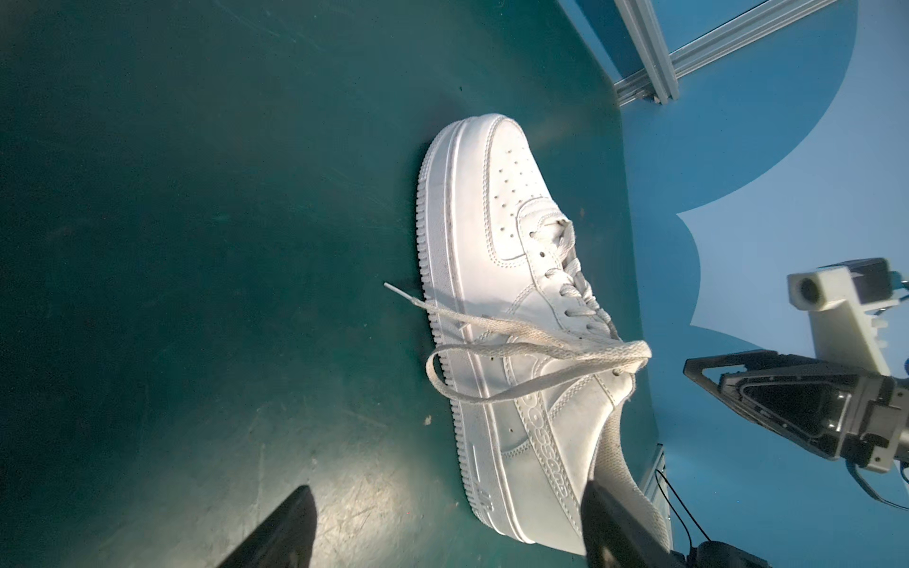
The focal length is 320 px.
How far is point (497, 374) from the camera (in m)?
0.19
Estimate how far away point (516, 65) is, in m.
0.33
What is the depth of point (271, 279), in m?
0.14
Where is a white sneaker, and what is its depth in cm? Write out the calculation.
Location: (538, 361)
Endpoints: (433, 383), (608, 316)
Size in the image = sqrt((608 - 433)^2 + (383 - 316)^2) = 187 px
Actual size ≈ 11.5 cm
Depth = focal length * actual size / size in the image = 320 * 11.5 / 187 = 19.7 cm
